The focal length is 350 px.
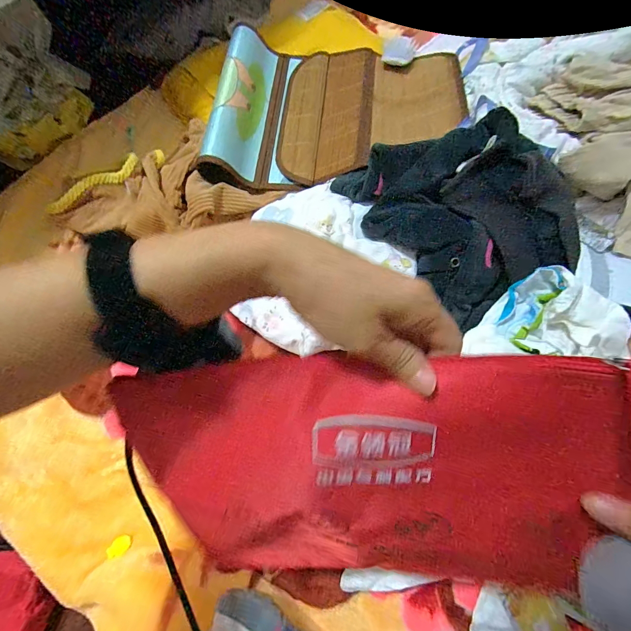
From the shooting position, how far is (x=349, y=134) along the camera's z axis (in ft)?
1.864

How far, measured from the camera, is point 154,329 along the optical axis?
205 millimetres

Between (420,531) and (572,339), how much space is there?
1.065 feet

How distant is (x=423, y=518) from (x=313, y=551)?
0.145 metres

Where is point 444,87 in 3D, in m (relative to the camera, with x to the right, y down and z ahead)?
(0.215, -0.379, 0.578)

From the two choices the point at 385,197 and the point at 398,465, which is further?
the point at 385,197

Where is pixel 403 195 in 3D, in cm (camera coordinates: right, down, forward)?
(12.0, -16.4, 47.6)

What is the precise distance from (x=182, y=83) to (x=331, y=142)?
0.449 m

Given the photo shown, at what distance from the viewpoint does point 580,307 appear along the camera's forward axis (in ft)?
1.393

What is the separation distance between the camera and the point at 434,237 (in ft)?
1.527

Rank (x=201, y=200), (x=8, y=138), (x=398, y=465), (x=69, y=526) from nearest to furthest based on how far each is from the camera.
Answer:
(x=398, y=465) → (x=69, y=526) → (x=201, y=200) → (x=8, y=138)

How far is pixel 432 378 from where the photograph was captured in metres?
0.198

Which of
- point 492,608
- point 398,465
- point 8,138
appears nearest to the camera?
point 398,465

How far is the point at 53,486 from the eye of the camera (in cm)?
42.7

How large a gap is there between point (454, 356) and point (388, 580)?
0.307 meters

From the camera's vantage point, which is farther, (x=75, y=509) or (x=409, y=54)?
(x=409, y=54)

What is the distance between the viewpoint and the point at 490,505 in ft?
0.775

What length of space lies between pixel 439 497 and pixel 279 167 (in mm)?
518

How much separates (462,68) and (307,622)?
2.674 feet

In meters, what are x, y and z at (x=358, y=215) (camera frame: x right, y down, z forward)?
(0.063, -0.145, 0.503)

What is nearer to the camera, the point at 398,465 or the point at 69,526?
the point at 398,465

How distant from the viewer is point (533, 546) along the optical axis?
260 mm

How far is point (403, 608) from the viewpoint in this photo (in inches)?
14.99
